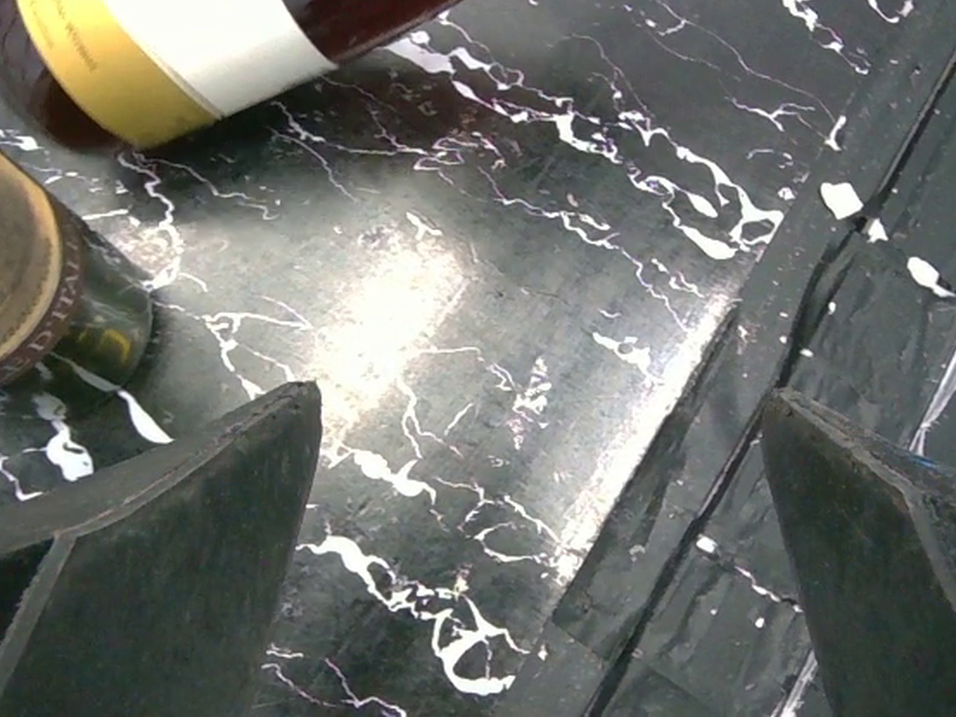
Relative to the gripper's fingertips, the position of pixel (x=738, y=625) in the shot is lower.
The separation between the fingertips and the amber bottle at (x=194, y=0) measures 183 millimetres.
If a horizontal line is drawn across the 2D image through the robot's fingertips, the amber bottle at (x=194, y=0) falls above it.
